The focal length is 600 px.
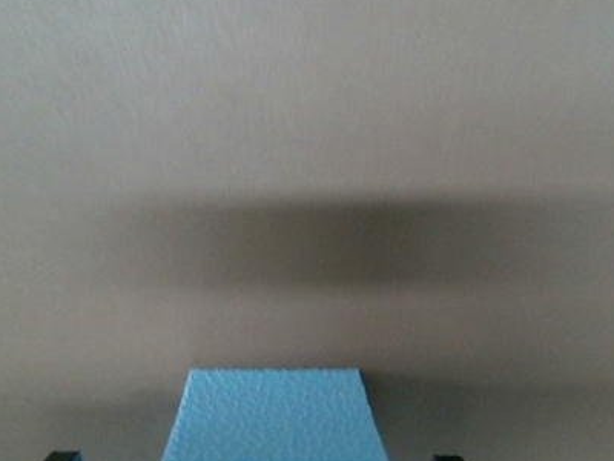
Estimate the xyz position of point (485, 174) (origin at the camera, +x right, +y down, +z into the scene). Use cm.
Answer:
(5.7, -1.8, 19.1)

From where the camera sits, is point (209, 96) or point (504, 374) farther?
point (504, 374)

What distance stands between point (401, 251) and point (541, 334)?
58mm

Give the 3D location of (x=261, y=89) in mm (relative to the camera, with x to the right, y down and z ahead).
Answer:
(-14, -42, 181)

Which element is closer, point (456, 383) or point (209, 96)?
point (209, 96)

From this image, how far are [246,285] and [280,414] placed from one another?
0.144 ft

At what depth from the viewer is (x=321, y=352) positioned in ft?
0.659

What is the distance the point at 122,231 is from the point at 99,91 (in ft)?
0.142

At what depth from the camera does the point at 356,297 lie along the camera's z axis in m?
0.197

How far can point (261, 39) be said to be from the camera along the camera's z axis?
0.178 meters

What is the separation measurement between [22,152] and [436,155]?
0.420 ft

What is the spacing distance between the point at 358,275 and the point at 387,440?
6.1 cm

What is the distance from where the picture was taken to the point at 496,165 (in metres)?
0.191

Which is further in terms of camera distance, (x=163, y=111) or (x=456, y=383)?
(x=456, y=383)

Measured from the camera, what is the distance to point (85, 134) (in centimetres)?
18.0

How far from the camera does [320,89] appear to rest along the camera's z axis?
182mm

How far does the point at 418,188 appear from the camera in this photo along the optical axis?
19.1cm

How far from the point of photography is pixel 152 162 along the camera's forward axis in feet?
0.601

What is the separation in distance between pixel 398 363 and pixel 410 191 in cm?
5.9

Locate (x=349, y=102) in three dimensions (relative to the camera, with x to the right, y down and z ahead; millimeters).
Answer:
(13, -39, 184)

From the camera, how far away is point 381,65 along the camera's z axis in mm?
182
